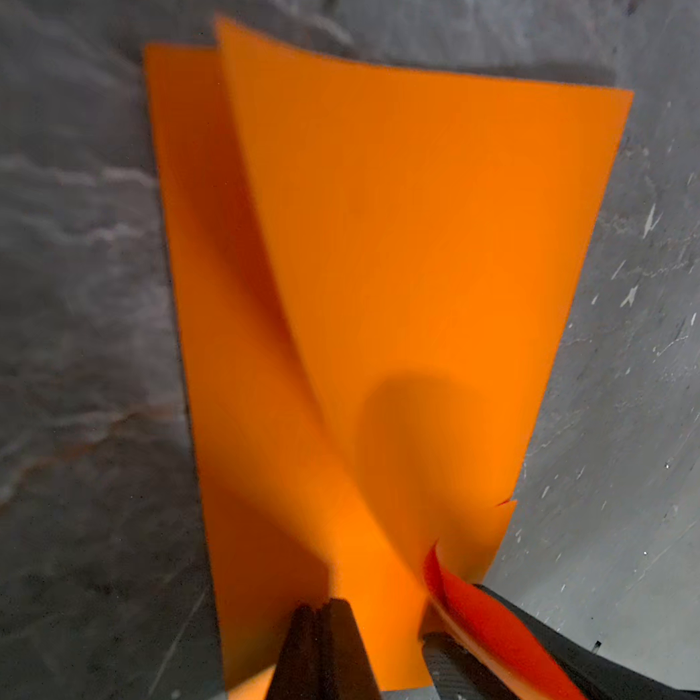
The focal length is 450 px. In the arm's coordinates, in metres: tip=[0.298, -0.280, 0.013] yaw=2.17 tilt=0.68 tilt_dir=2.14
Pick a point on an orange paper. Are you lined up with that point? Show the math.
Orange paper: pixel (382, 202)
Where the gripper would land, going straight down: (309, 627)
Gap right in the picture ~ 0.012 m
Gap up in the picture ~ 0.079 m
Picture right, in the arm's axes = (cos(yaw), sin(yaw)) = (cos(2.17), sin(2.17)) = (-0.564, 0.826)
Picture up, in the arm's axes = (-sin(yaw), cos(yaw)) = (-0.826, -0.564)
Move = gap right * picture right + gap up * picture up = 0.012 * (-0.564, 0.826) + 0.079 * (-0.826, -0.564) = (-0.072, -0.035) m
Target = tip + move = (0.298, -0.280) + (-0.072, -0.035) = (0.226, -0.315) m
Distance to move = sqrt((-0.072)**2 + (-0.035)**2) = 0.080 m
Lined up (within 0.02 m)? 0.080 >= 0.02, so no
